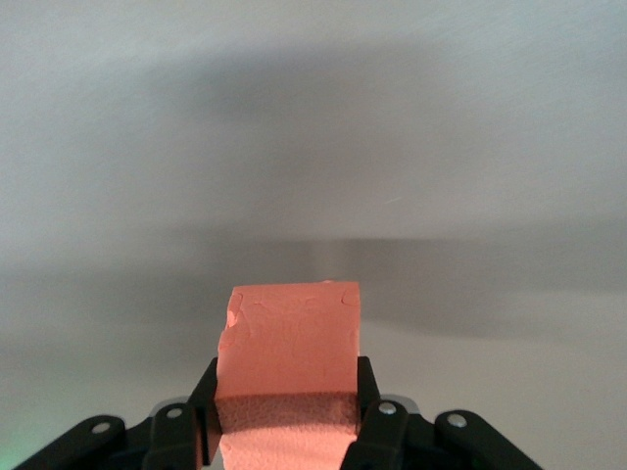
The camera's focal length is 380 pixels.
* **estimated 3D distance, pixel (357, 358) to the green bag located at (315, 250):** Not in view.
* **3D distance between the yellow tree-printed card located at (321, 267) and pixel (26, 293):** Not in this picture.
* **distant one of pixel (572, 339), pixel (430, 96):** Pixel (572, 339).
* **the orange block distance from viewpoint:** 13.6 centimeters.
